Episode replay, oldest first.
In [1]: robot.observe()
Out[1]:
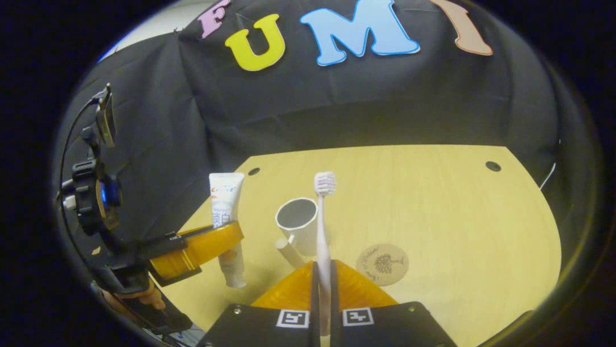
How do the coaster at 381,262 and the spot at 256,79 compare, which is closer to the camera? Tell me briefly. The coaster at 381,262, by the look of it.
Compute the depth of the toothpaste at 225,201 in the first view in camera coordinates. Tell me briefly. Estimated at 8 inches.
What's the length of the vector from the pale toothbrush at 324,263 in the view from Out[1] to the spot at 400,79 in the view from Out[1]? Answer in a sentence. It's about 23 inches.
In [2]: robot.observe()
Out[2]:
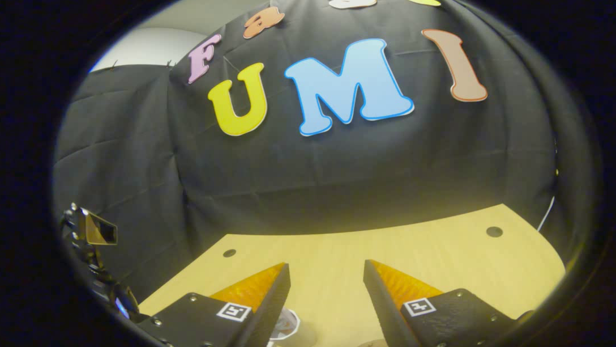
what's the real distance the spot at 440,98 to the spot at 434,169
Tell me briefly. 9 inches
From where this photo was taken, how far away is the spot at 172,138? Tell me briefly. Looks like 33 inches.
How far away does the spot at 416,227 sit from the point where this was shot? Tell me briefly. Close to 18 inches.
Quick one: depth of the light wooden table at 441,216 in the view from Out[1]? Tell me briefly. Around 12 inches.
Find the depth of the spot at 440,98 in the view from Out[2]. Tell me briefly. 14 inches.
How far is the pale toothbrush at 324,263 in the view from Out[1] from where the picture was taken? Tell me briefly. About 5 inches from the camera.
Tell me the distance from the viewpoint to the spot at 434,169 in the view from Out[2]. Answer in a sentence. It's about 17 inches away.
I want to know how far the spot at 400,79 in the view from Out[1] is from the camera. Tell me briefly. Looks like 17 inches.
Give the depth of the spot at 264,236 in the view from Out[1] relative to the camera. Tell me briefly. Around 16 inches.
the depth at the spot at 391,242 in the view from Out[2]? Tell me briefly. 17 inches.
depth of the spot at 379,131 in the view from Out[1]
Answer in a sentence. The depth is 24 inches.
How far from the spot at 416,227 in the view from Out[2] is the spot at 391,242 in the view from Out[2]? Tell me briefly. Approximately 4 inches.
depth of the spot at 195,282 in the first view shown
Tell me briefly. Approximately 12 inches.
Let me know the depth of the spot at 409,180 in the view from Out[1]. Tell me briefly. 17 inches.
